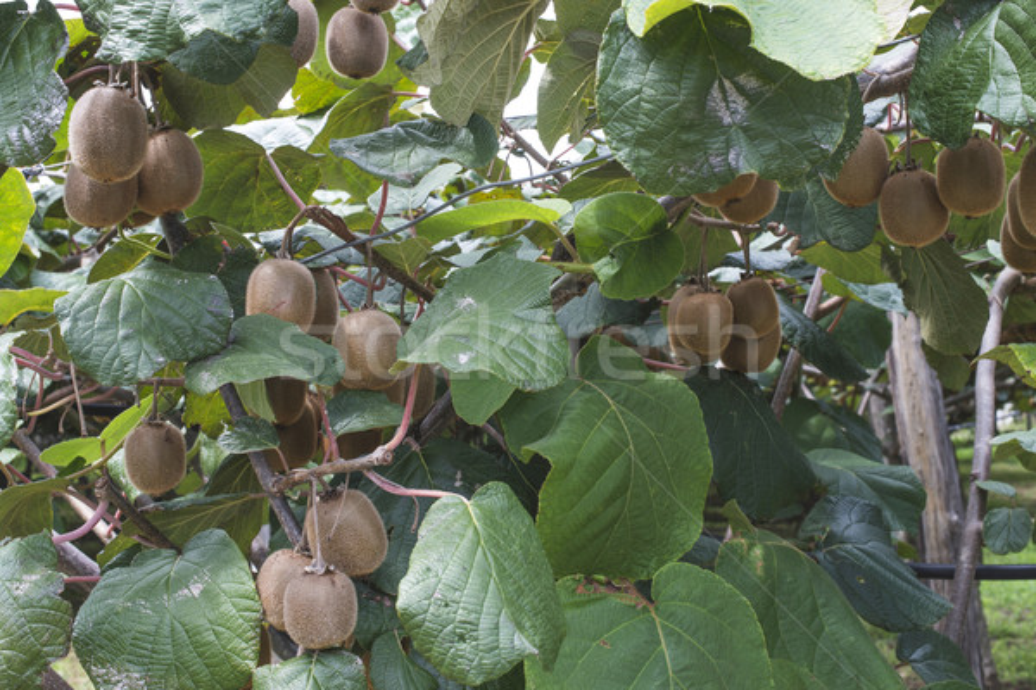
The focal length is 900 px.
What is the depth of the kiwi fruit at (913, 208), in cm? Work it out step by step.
Endpoints: (915, 168), (915, 248)
True size ~ 9.3 cm
Size in pixels = 248 - 168 = 80 px
Distance = focal length * true size / size in pixels = 900 * 9.3 / 80 = 104.6 cm
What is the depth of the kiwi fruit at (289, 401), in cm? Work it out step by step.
Endpoints: (286, 377), (286, 425)
True size ~ 5.1 cm
Size in pixels = 425 - 377 = 48 px
Distance = focal length * true size / size in pixels = 900 * 5.1 / 48 = 95.6 cm
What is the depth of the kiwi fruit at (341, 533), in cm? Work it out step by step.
Endpoints: (349, 488), (349, 576)
True size ~ 7.9 cm
Size in pixels = 576 - 488 = 88 px
Distance = focal length * true size / size in pixels = 900 * 7.9 / 88 = 80.8 cm
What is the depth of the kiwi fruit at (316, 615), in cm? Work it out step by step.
Endpoints: (316, 571), (316, 651)
True size ~ 6.5 cm
Size in pixels = 651 - 571 = 80 px
Distance = focal length * true size / size in pixels = 900 * 6.5 / 80 = 73.1 cm
